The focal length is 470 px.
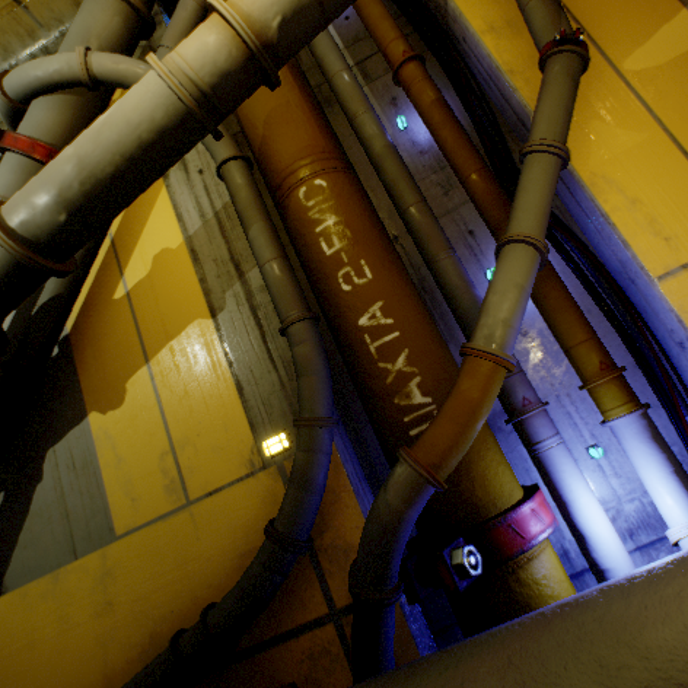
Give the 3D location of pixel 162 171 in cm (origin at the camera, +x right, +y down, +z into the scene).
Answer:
(-124, -119, 313)

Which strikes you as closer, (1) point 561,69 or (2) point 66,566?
(1) point 561,69

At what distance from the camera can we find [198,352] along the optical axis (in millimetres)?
3826

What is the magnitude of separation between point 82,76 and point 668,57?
4448 millimetres

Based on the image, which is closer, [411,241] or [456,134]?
[456,134]

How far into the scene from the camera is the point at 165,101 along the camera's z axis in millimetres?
2842

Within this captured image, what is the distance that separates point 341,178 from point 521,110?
1.53 meters

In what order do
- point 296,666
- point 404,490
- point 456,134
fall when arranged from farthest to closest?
point 456,134
point 296,666
point 404,490

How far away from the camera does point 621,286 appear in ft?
11.4

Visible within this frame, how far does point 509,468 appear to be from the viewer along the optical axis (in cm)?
311

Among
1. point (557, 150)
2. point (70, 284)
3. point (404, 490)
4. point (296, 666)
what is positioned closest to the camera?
point (404, 490)

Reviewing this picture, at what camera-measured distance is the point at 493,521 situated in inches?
108

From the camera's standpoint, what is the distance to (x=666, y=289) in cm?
300

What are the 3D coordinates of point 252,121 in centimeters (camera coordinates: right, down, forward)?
(-77, -189, 384)

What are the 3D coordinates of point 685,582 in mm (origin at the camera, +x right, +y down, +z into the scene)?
(1340, 926, 1872)

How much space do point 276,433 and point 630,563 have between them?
2.42 metres

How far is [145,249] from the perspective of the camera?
4145 mm

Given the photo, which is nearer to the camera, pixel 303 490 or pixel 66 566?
pixel 303 490

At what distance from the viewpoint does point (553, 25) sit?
121 inches

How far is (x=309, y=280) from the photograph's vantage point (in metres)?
3.60

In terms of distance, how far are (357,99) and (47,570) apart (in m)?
4.58

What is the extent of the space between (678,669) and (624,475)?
5.89 feet

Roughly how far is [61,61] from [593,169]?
4.13 meters
